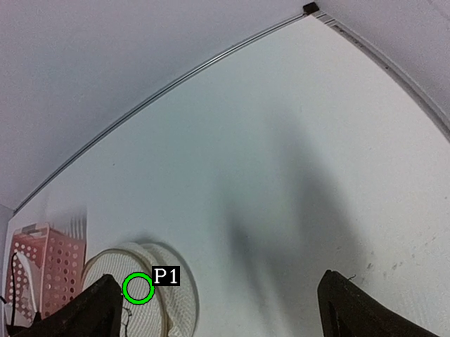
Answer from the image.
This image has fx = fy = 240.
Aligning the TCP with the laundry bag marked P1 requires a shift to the left.
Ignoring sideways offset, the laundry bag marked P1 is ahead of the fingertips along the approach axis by 3.8 inches.
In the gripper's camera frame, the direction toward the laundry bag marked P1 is down.
